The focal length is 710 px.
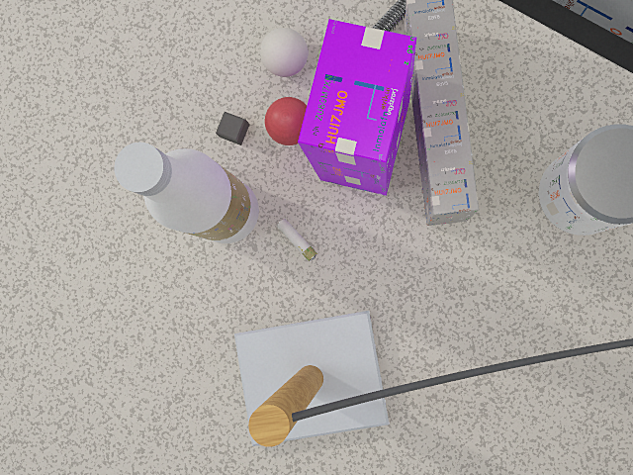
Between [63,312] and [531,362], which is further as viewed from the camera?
[63,312]

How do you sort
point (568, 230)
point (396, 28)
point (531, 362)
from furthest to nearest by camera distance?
point (396, 28), point (568, 230), point (531, 362)

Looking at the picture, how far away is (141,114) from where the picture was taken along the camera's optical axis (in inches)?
26.17

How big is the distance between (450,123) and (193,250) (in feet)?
0.855

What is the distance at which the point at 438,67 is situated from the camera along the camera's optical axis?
550 millimetres

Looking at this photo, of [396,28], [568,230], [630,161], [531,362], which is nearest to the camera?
[531,362]

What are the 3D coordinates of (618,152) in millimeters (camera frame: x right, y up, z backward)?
(220, 61, -511)

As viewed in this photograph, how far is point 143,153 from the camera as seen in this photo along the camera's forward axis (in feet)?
1.380

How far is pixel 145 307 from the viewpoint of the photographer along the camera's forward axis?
0.650 metres

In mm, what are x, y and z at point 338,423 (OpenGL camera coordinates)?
(19, -160, -610)

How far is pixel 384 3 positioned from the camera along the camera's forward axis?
2.131 feet

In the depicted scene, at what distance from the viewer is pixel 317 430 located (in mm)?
611

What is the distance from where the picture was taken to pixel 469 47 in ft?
2.095

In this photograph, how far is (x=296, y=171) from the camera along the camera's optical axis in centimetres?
64.6

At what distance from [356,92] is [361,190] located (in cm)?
17.2

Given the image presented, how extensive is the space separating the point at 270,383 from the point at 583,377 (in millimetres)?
271

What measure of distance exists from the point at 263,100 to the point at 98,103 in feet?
0.518

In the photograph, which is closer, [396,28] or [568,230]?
[568,230]

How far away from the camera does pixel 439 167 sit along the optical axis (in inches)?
21.43

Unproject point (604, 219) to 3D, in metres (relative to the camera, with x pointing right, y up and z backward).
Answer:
(0.209, 0.013, -0.511)

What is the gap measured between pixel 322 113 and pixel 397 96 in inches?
2.01

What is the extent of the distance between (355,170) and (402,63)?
95 mm
